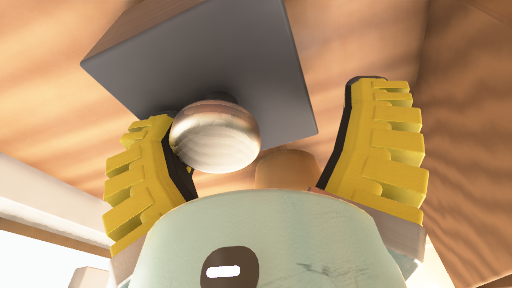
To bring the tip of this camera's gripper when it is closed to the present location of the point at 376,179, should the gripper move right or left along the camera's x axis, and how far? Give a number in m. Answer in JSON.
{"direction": "right", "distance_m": 0.031}

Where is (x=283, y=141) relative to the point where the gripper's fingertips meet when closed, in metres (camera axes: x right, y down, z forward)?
(0.014, 0.008, 0.024)

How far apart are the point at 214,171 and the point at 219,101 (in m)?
0.04

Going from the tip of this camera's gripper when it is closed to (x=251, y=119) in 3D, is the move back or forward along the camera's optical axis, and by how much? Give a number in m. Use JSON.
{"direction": "back", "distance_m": 0.023}

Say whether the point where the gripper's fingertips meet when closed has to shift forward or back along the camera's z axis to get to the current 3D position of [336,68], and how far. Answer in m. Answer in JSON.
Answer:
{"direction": "forward", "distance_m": 0.054}

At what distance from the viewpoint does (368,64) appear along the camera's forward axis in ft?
0.56

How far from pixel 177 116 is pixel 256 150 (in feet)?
0.12

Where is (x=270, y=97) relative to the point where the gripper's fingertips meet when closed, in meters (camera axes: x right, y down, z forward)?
(0.005, -0.014, -0.003)

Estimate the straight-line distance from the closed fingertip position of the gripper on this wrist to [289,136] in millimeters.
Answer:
27

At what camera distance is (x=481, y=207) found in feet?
0.48

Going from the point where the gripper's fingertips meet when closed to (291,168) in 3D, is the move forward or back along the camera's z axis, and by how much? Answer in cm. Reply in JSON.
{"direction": "forward", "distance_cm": 10.5}

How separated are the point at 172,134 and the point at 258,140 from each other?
35 millimetres

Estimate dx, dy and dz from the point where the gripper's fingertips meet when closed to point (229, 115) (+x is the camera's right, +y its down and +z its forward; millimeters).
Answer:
(-13, -1, -31)

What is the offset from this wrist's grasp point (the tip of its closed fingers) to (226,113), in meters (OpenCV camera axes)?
(-0.014, -0.002, -0.031)

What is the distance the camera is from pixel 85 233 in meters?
0.30

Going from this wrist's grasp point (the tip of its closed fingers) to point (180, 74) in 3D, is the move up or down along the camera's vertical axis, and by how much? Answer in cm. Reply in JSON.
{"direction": "up", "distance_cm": 2.2}

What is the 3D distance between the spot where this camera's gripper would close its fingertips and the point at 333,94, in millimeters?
101

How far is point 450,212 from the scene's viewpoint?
0.19 m

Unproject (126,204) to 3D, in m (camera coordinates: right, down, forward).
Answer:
(-0.042, 0.020, 0.073)

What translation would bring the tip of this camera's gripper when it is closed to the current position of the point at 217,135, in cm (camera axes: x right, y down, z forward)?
(-1.8, 0.6, -2.7)
